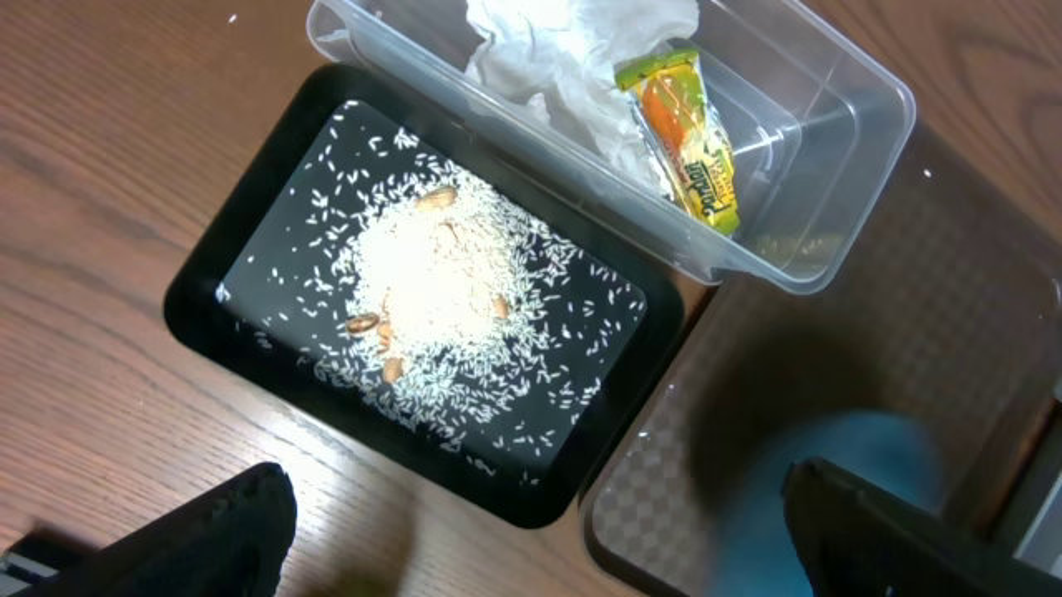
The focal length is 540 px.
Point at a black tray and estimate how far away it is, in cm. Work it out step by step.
Position in the image: (238, 340)
Edges: (241, 181), (626, 425)
Size in the image = √((626 − 241)² + (425 − 181)²) = 456 px
True size ≈ 29.7 cm
Distance from the camera = focal length × true size / size in the image = 540 × 29.7 / 456 = 35.2 cm
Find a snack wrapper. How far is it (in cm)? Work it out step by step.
Position in the image: (676, 115)
Edges: (658, 156), (723, 132)
Size in the image = √((723 − 658)² + (156 − 132)²) = 69 px
True size ≈ 4.6 cm
Distance from the camera = focal length × true size / size in the image = 540 × 4.6 / 69 = 36.0 cm
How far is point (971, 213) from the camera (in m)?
0.432
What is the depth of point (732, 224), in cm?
38.2
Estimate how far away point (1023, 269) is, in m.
0.445
